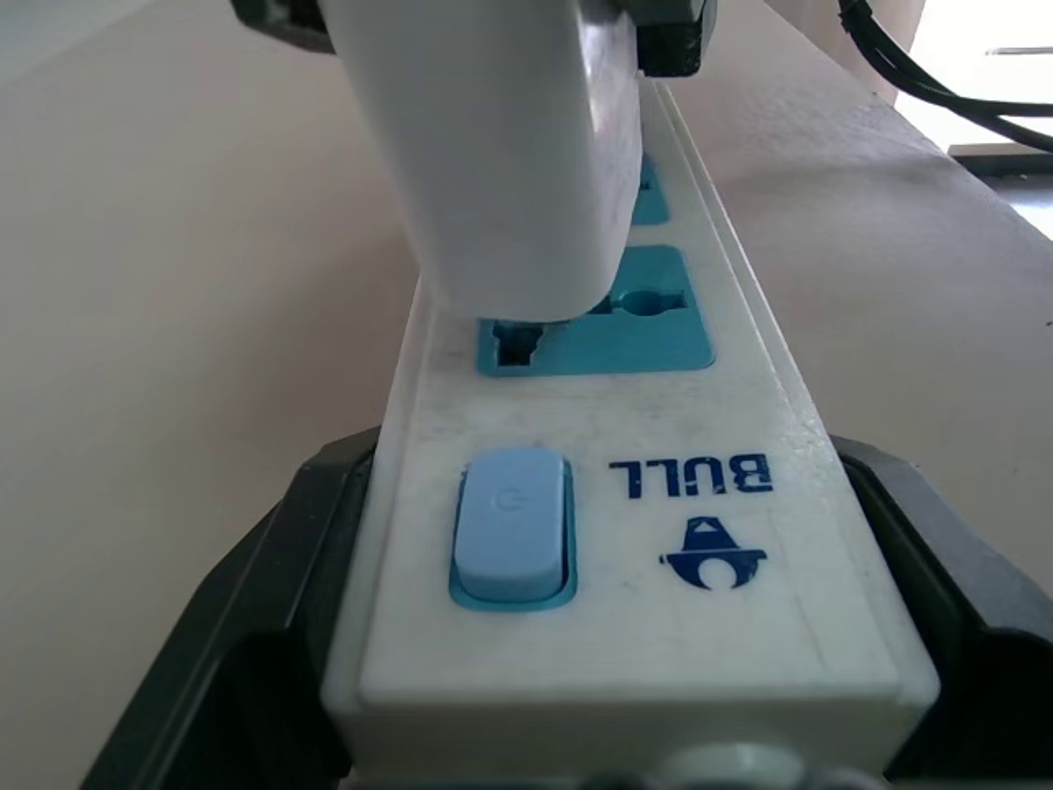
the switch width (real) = 1.1 centimetres.
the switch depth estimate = 6.6 centimetres.
